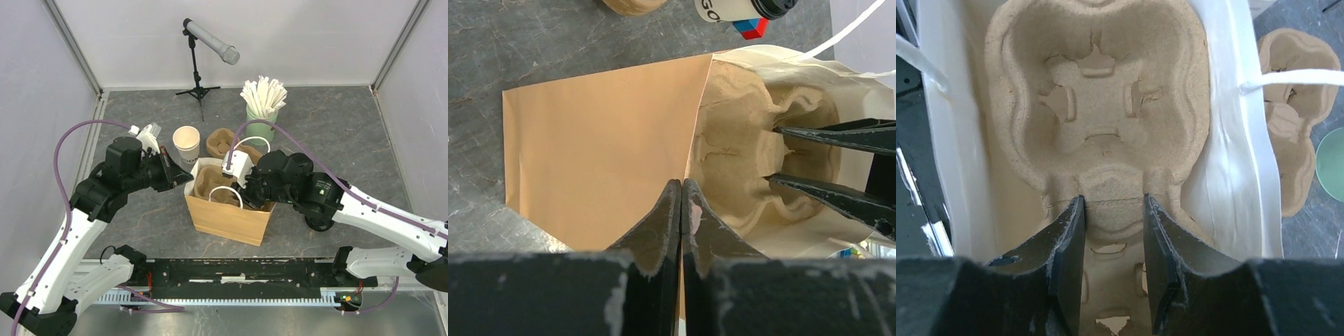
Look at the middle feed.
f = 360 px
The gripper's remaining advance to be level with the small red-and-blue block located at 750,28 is 39.1 cm.
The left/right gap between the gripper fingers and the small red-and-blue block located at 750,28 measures 10.2 cm right.
